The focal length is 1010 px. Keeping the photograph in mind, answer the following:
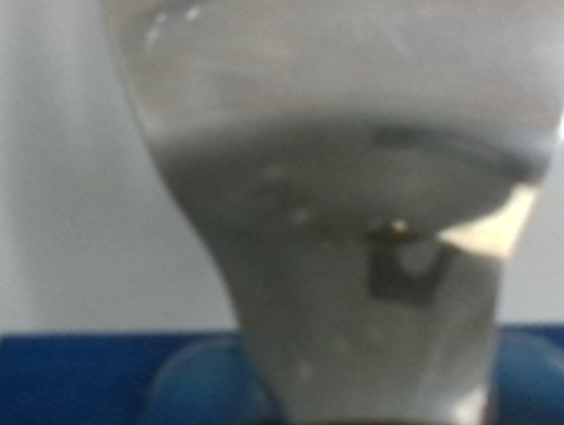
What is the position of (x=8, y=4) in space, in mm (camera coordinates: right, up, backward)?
(-48, 36, -175)

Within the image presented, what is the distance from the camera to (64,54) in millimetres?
171

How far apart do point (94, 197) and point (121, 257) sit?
0.036 ft

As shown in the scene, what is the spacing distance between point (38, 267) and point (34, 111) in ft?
0.087

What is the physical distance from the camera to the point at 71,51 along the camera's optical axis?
17.1cm

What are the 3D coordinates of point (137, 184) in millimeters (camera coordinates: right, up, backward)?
(-24, 5, -164)

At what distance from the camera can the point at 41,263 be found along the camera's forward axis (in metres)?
0.163

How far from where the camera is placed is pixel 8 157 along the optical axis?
168 mm

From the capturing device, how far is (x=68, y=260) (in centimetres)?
16.3

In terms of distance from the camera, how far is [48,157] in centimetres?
16.7

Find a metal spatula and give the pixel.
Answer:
(356, 131)

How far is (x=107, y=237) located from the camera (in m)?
0.163

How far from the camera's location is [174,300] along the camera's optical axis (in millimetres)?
160
